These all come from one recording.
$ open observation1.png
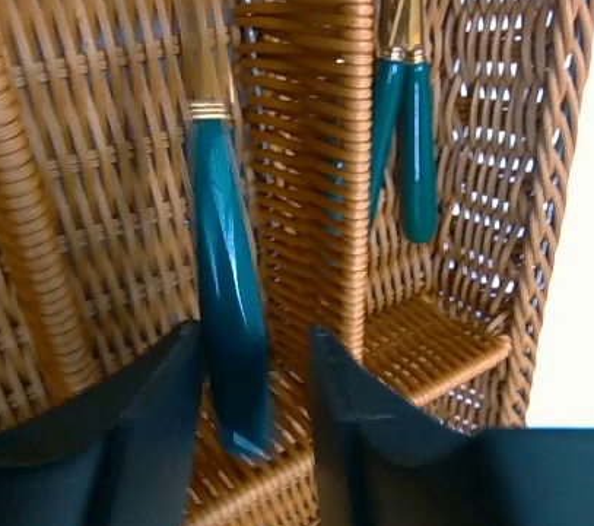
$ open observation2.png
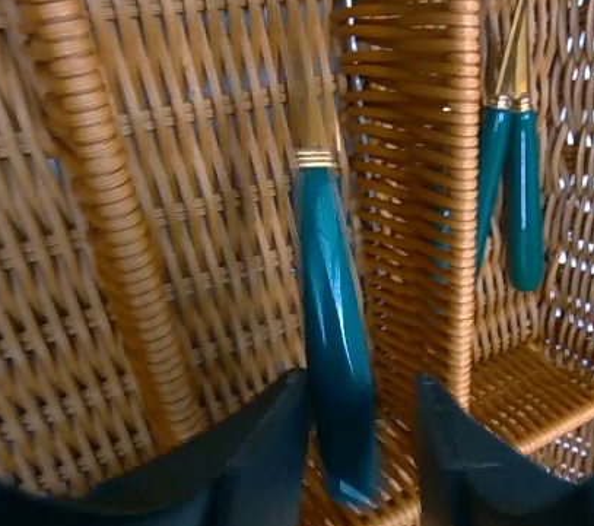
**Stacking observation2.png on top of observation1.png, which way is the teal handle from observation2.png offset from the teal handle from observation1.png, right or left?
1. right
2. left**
1. right

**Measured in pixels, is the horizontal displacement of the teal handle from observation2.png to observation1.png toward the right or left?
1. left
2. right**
1. left

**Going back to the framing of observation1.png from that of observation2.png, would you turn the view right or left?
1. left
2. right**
2. right

